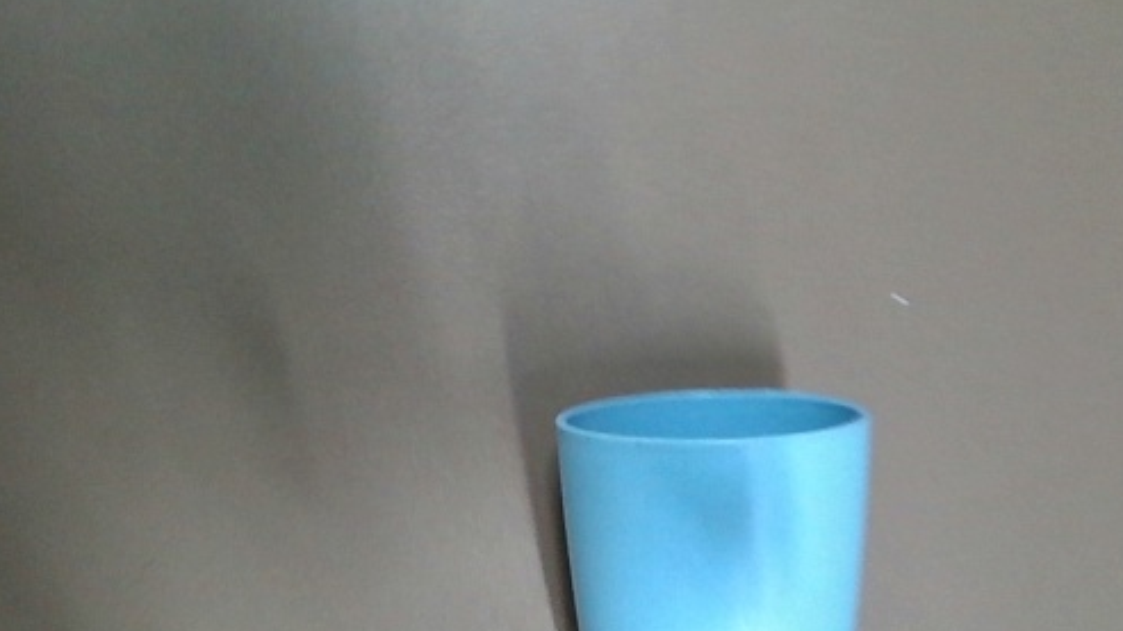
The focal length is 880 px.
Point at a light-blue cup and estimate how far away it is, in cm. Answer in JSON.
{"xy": [714, 502], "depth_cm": 22.3}
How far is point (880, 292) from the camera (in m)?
0.267
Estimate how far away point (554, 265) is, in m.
0.248
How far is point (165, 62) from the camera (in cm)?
22.7
